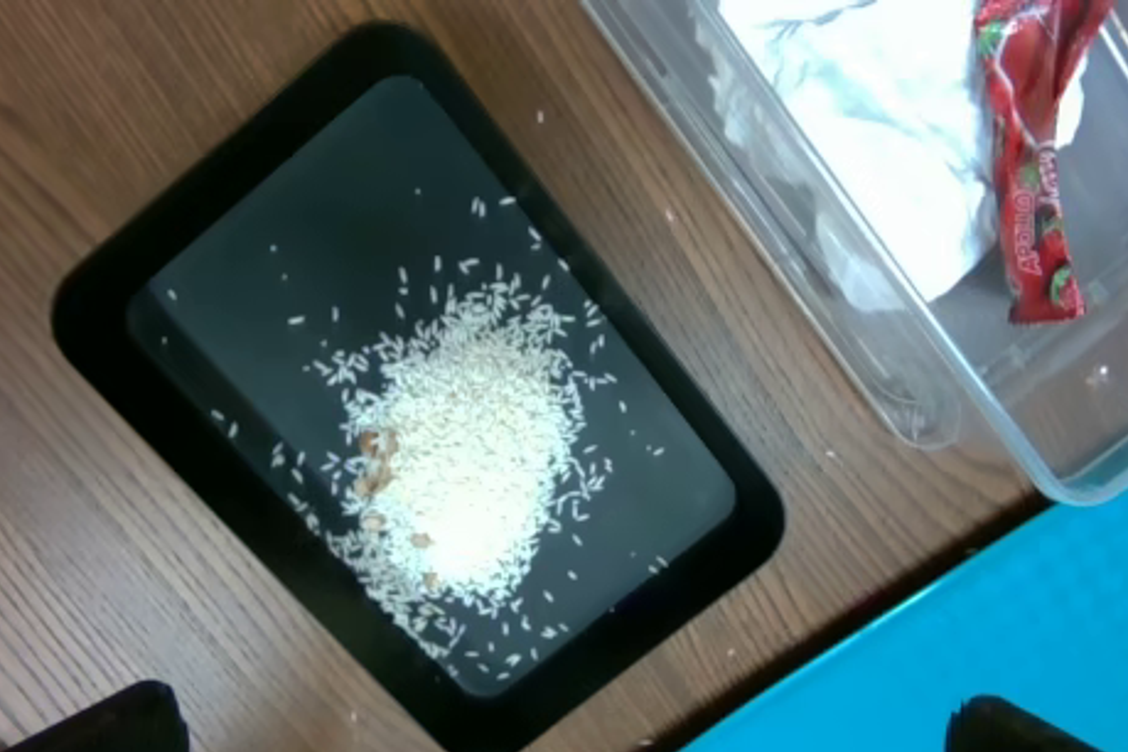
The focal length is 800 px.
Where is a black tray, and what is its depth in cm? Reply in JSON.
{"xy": [330, 197], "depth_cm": 33.9}
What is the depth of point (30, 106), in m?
0.323
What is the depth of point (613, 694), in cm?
40.1
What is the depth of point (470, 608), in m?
0.384
